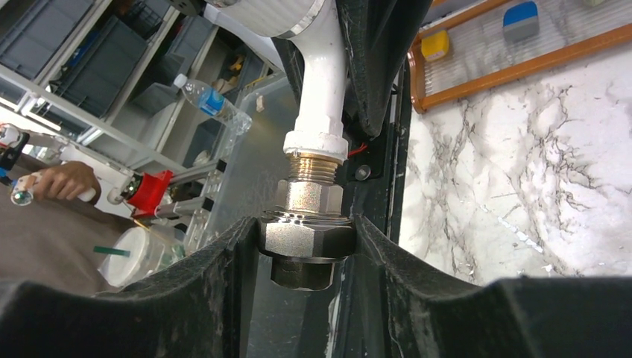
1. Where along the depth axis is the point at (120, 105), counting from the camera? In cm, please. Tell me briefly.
Estimated at 199.9 centimetres.
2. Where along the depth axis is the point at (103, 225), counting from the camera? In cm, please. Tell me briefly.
Estimated at 88.1 centimetres.
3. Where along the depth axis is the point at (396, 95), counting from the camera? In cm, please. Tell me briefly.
Estimated at 60.7 centimetres.
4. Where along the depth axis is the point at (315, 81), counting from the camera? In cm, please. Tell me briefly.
Estimated at 13.3 centimetres.
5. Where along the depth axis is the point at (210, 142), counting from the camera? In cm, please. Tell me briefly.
Estimated at 271.5 centimetres.
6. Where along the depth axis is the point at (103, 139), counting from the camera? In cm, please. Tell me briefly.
Estimated at 221.5 centimetres.
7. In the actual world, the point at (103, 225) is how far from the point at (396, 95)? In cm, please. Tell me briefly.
roughly 83.6 centimetres
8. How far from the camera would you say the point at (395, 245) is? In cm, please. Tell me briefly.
Somewhere near 10.3 centimetres.
